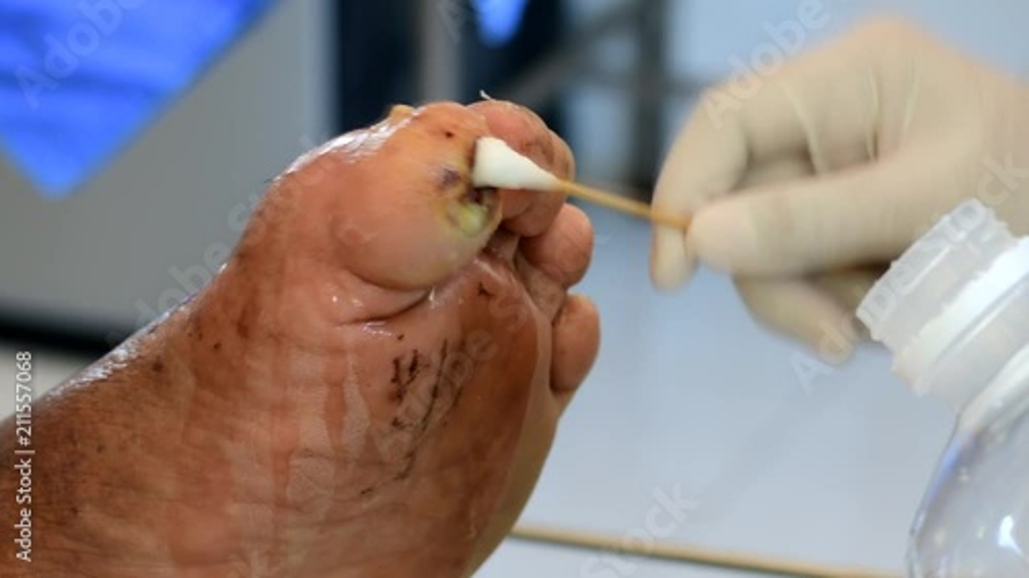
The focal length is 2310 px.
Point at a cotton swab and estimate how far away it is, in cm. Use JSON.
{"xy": [540, 179], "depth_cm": 54.2}
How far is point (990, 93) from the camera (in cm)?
59.6
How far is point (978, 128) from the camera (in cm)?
59.0
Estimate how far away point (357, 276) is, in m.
0.557
